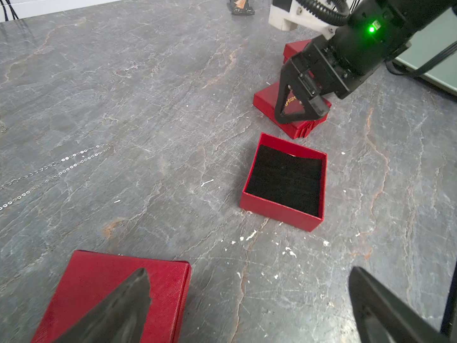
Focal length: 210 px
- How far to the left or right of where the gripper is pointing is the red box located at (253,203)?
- 0.6cm right
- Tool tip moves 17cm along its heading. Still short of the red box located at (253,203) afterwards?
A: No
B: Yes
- A: No
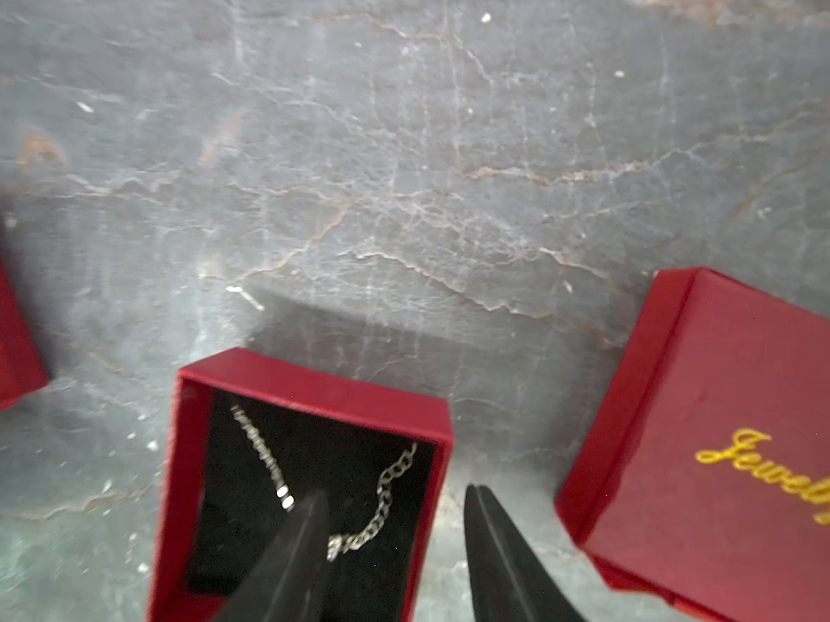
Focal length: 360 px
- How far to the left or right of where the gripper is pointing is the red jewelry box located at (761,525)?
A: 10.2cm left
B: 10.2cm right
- B: 10.2cm right
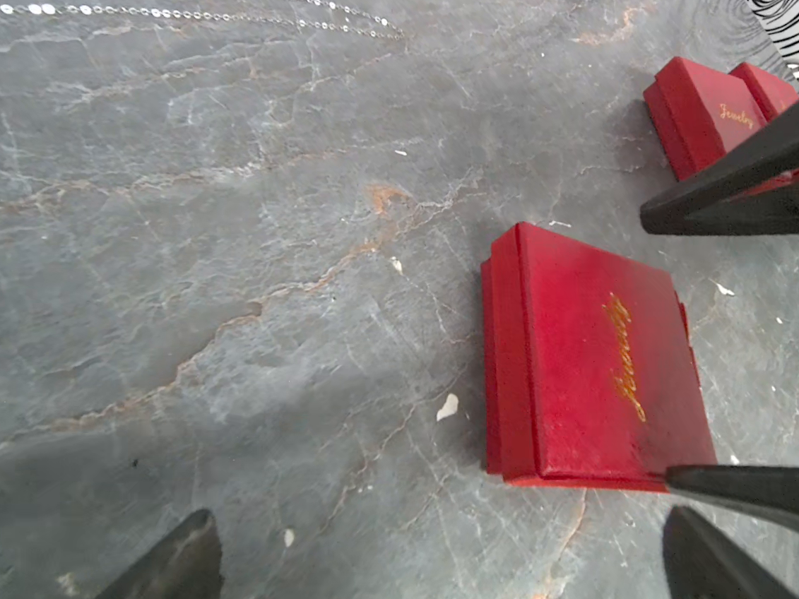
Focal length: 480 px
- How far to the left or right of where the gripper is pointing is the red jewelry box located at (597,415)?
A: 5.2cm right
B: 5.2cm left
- A: 5.2cm right
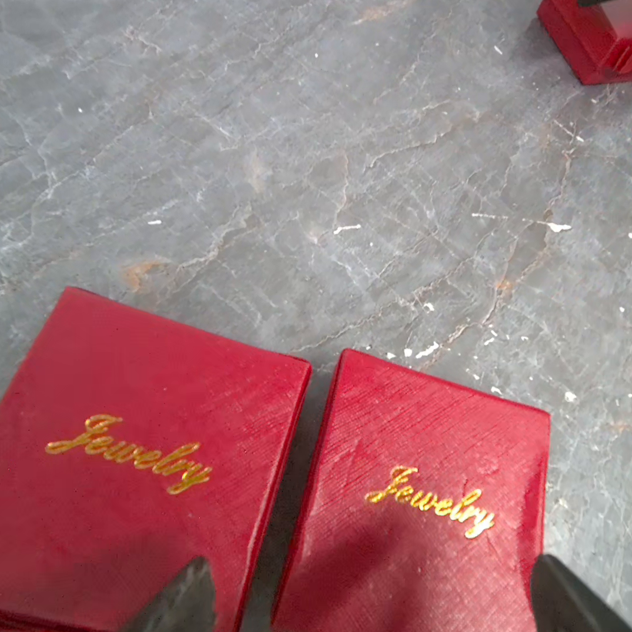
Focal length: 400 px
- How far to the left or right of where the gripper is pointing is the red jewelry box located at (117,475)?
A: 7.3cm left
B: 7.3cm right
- A: 7.3cm left
